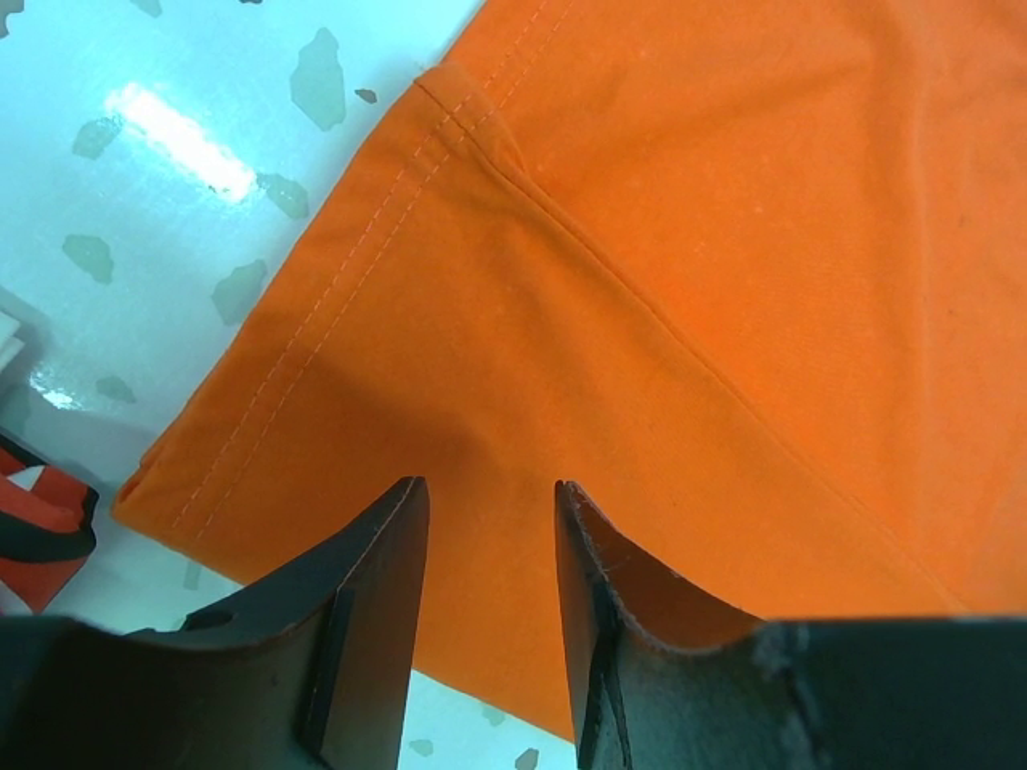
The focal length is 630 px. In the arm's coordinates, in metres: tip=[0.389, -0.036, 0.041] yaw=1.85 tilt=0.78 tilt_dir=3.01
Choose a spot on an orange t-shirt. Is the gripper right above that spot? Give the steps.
Orange t-shirt: at (679, 257)
Where the gripper would land: (455, 464)
Gap right in the picture ≈ 0.073 m
Gap up in the picture ≈ 0.059 m
Picture right, in the arm's axes = (cos(yaw), sin(yaw)) = (cos(1.85), sin(1.85)) = (-0.276, 0.961)
Picture up, in the arm's axes = (-sin(yaw), cos(yaw)) = (-0.961, -0.276)
Move = gap right × picture right + gap up × picture up = 0.073 × (-0.276, 0.961) + 0.059 × (-0.961, -0.276) = (-0.077, 0.054) m
Target = tip + move = (0.389, -0.036) + (-0.077, 0.054) = (0.312, 0.018) m
Distance to move = √((-0.077)² + 0.054²) = 0.094 m
Lined up (within 0.02 m)? 0.094 ≥ 0.02, so no
